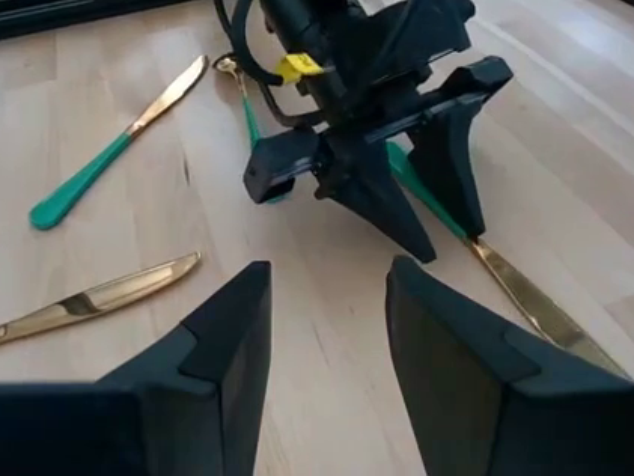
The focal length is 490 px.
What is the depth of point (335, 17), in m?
0.283
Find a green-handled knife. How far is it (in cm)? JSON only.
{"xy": [101, 300], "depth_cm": 28.3}
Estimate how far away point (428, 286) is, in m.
0.091
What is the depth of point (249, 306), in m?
0.081
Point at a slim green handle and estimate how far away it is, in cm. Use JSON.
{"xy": [51, 210], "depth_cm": 33.3}
